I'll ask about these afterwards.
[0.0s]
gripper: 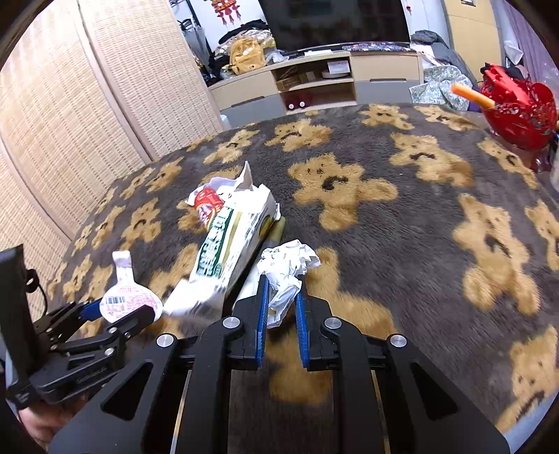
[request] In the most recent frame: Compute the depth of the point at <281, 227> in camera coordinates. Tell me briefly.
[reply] 204mm or so.
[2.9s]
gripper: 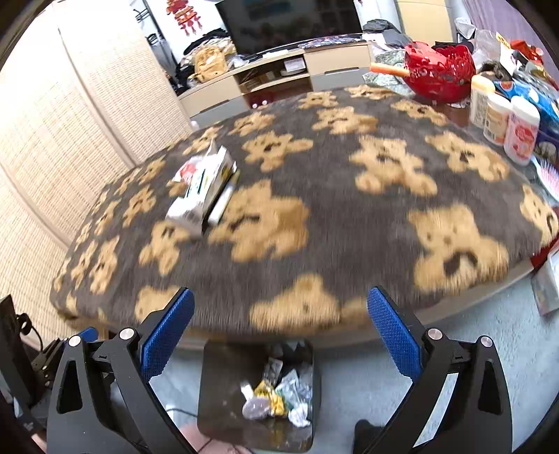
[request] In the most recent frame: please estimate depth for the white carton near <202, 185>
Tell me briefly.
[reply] Depth: 257mm.
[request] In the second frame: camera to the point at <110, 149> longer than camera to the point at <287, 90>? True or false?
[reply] false
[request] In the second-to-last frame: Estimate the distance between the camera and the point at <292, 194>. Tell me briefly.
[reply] 238mm.
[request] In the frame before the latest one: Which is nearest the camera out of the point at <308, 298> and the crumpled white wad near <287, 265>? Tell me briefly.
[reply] the point at <308, 298>
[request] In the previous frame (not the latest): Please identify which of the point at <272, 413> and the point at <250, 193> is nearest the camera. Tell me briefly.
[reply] Going with the point at <272, 413>.
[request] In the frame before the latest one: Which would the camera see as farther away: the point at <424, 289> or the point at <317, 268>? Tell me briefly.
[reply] the point at <317, 268>
